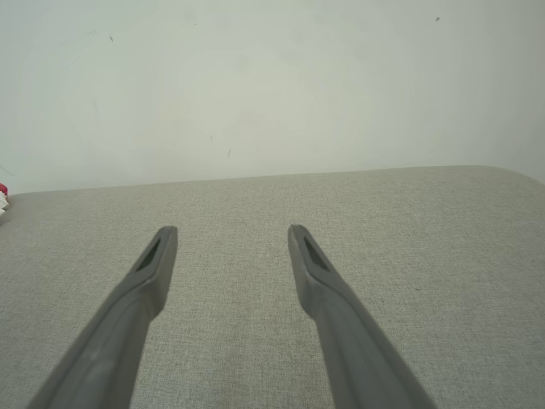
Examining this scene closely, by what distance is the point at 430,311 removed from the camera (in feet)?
0.754

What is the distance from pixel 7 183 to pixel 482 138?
1.071 metres

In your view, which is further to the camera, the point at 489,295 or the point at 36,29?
the point at 36,29

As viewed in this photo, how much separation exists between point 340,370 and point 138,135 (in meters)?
0.606

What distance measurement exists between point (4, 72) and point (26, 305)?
54.6cm

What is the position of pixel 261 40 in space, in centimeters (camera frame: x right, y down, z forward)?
(-1.9, -28.5, 47.8)

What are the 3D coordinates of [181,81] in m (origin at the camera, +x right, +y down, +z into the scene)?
(-0.171, -0.233, 0.508)

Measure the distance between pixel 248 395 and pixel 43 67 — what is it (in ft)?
2.191

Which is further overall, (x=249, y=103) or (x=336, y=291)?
(x=249, y=103)

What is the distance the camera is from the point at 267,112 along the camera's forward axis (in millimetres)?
539

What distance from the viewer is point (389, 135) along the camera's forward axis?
562 mm

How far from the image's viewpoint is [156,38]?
47.3cm

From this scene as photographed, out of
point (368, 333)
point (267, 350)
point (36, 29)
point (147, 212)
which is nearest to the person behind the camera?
point (368, 333)

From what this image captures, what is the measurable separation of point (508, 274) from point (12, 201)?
721mm

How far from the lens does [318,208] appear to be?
35.3 cm

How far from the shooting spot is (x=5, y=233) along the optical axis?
35.3cm

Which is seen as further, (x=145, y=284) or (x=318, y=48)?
(x=318, y=48)

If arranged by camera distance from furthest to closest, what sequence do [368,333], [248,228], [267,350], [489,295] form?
[248,228]
[489,295]
[267,350]
[368,333]

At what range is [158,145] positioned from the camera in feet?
1.867

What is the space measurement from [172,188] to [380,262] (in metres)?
0.325

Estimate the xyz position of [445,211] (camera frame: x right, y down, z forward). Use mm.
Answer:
(197, 8, 338)

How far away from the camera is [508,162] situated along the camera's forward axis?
23.14 inches

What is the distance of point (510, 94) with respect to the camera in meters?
0.524
